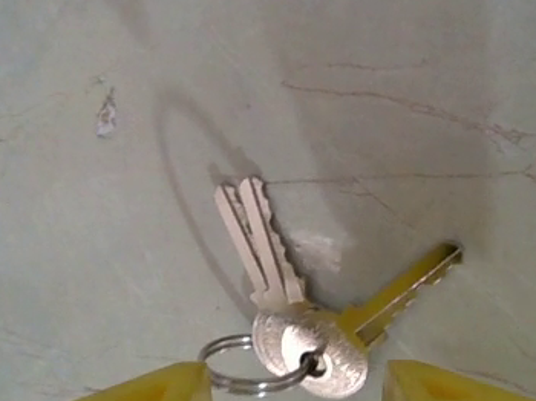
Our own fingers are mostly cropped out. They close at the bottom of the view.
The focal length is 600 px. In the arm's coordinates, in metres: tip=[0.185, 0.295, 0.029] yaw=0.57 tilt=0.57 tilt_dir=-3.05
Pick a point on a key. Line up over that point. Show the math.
Key: at (259, 241)
Where the gripper would land: (320, 366)
Error right in the picture ≈ -0.017 m
Error up in the picture ≈ 0.016 m
Picture right, in the arm's axes = (cos(yaw), sin(yaw)) = (cos(0.57), sin(0.57)) = (0.842, 0.540)
Picture up, in the arm's axes = (-sin(yaw), cos(yaw)) = (-0.540, 0.842)
Move = error right × picture right + error up × picture up = -0.017 × (0.842, 0.540) + 0.016 × (-0.540, 0.842) = (-0.023, 0.004) m
Target = tip + move = (0.185, 0.295) + (-0.023, 0.004) = (0.162, 0.299) m
Distance to move = √((-0.023)² + 0.004²) = 0.023 m
Lined up already (within 0.02 m)? 0.023 ≥ 0.02, so no
